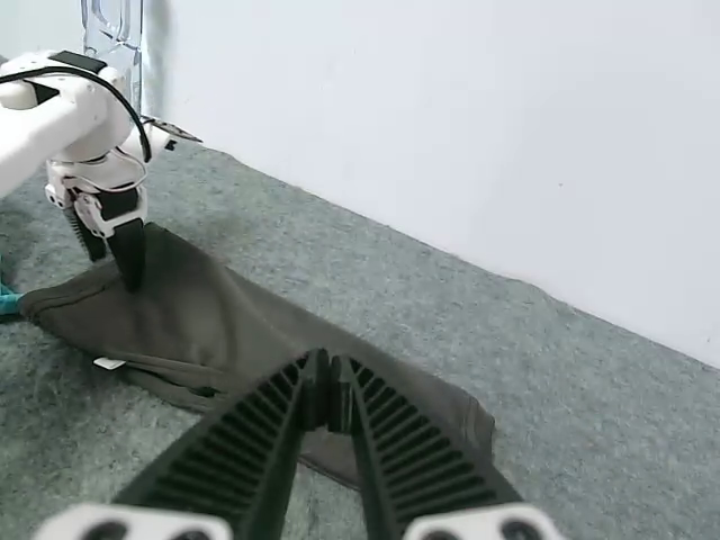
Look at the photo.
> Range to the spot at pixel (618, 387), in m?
approximately 0.463 metres
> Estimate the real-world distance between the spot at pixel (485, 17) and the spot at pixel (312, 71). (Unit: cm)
approximately 20.1 centimetres
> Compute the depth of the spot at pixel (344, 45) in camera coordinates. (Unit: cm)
approximately 56.1 centimetres
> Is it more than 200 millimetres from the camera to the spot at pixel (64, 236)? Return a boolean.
true
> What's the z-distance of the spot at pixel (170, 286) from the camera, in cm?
approximately 42.8 centimetres
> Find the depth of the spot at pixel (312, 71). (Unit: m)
approximately 0.589 metres
